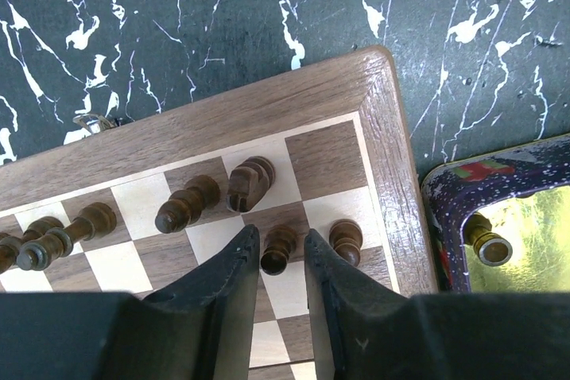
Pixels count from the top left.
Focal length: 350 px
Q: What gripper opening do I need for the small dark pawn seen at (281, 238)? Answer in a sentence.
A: The estimated width of the small dark pawn seen at (281, 238) is 13 mm.
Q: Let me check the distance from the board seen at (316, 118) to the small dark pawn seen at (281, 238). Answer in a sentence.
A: From the board seen at (316, 118) to the small dark pawn seen at (281, 238) it is 55 mm.
